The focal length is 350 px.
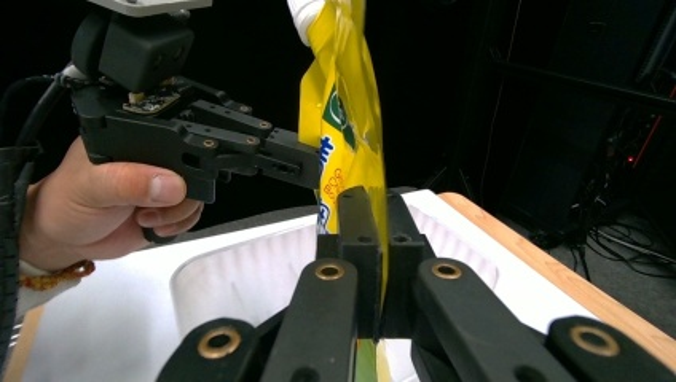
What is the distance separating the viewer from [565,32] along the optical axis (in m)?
1.286

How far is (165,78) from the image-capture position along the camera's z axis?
194 mm

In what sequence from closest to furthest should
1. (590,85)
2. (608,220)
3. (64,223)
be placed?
(64,223)
(590,85)
(608,220)

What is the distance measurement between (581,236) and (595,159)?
36.0cm

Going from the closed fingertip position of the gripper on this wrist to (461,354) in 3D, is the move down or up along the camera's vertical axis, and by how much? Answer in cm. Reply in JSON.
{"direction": "down", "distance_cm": 1.8}

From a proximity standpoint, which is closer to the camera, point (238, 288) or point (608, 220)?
point (238, 288)

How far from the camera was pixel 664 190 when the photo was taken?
147.8 centimetres

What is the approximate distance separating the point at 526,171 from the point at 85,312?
1.502 metres

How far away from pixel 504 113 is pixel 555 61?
12.93 inches

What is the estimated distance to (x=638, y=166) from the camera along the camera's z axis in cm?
157.6

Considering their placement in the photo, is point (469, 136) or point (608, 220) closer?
point (469, 136)

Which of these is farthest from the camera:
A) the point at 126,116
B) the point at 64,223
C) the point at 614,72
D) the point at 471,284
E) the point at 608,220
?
the point at 608,220

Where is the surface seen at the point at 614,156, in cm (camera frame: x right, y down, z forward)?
(117.4, -14.4, 145.5)

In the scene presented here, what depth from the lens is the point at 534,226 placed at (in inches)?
58.31

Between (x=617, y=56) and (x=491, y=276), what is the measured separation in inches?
53.92

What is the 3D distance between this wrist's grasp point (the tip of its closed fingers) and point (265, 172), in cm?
9.7

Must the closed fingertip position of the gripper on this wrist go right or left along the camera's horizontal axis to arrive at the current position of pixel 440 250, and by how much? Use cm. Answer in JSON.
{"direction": "right", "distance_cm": 8.9}

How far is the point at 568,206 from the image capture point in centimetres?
136.3

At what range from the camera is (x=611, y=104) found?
3.843ft

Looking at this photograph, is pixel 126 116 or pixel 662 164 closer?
pixel 126 116

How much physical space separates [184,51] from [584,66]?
1529mm

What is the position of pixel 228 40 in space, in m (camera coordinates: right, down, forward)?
(-0.250, -0.346, 0.794)

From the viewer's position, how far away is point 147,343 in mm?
320

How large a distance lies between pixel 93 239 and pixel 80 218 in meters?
0.021

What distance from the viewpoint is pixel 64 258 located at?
0.704 ft

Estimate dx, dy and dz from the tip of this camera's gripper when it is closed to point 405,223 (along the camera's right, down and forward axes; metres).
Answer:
(0.008, 0.002, -0.025)

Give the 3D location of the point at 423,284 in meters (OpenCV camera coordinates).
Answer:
(0.017, 0.018, 0.068)
